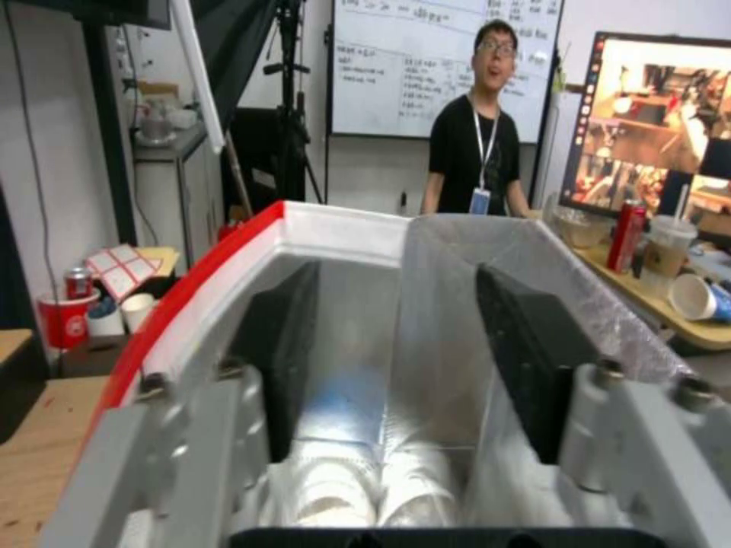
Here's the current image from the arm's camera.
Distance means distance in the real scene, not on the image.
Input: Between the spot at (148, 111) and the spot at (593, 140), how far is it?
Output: Approx. 5.3 ft
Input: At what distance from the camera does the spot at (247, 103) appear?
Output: Approx. 7.9 ft
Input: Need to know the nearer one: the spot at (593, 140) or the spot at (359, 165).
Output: The spot at (593, 140)
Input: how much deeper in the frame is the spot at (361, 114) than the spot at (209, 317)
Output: Approx. 7.5 ft
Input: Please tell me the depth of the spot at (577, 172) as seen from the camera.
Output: Approx. 3.9 ft
